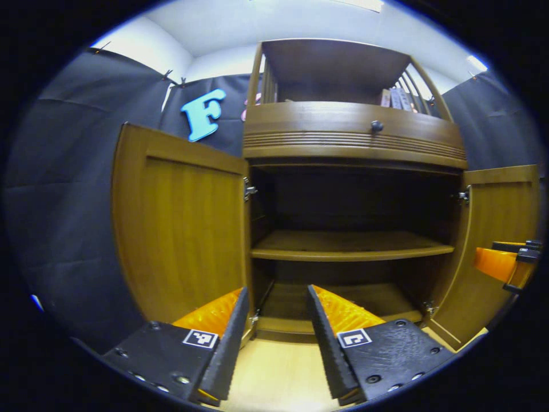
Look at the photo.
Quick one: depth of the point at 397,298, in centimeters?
I'd say 47.1 centimeters.
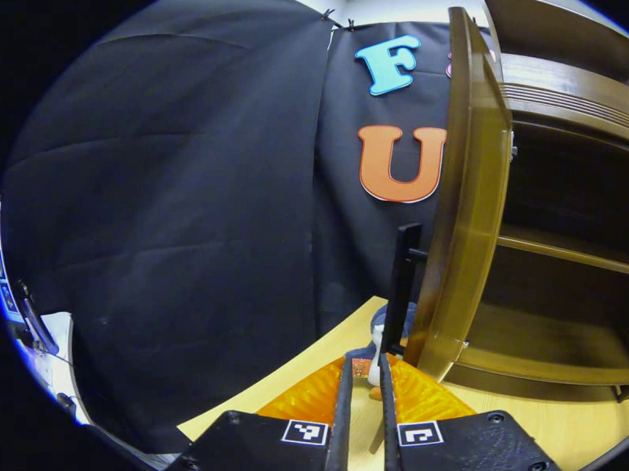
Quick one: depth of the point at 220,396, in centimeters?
I'd say 68.0 centimeters.
